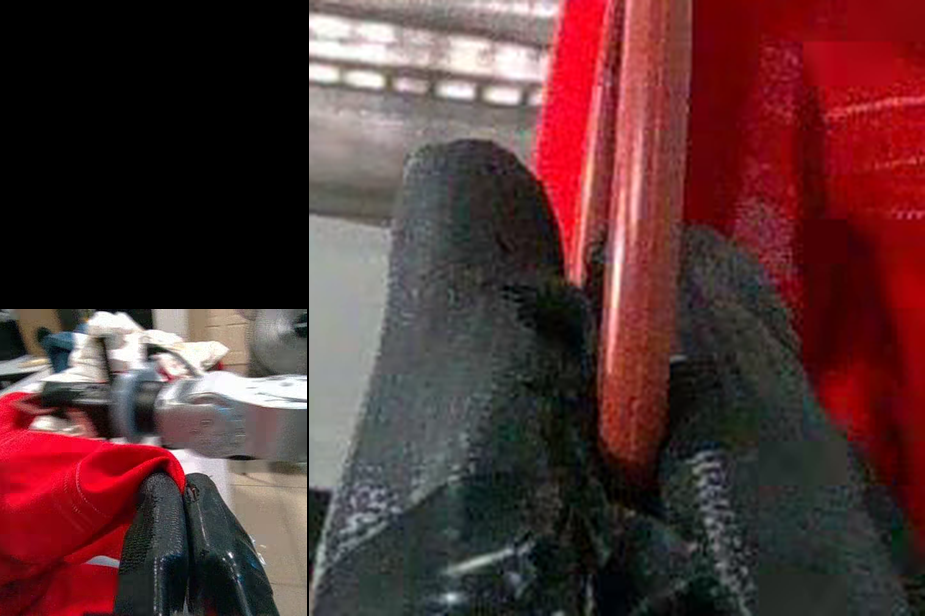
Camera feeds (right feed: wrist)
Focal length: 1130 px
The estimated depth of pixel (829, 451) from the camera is 65 millimeters.
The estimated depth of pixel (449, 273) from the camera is 72 millimeters.
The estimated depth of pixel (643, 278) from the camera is 64 millimeters.
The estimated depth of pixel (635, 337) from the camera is 64 millimeters.
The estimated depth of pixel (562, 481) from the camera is 59 millimeters.
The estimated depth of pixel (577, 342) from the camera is 68 millimeters.
